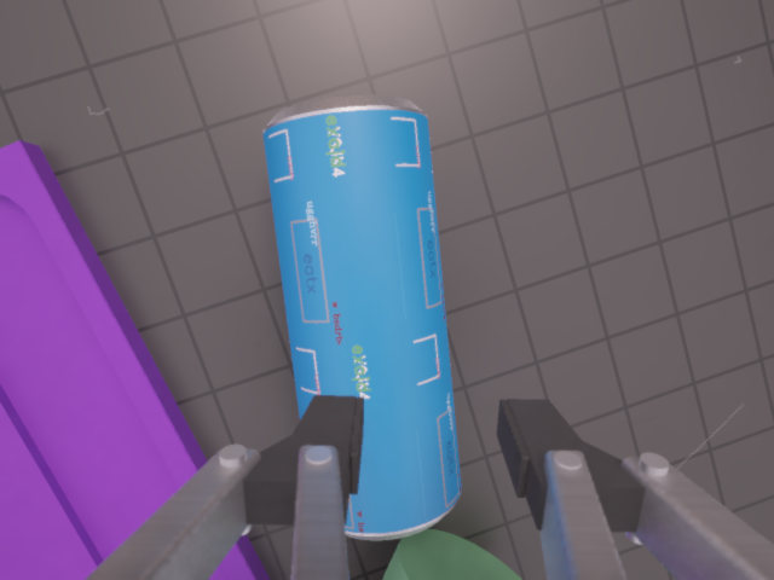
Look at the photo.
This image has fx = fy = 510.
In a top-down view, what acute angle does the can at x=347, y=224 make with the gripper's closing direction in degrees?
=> 83°
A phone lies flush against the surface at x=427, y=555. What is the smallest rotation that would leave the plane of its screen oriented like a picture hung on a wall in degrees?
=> 0°
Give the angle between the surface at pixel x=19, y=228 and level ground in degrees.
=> 0°
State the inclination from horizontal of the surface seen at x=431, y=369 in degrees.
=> 41°
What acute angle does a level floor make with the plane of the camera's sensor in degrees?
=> 8°
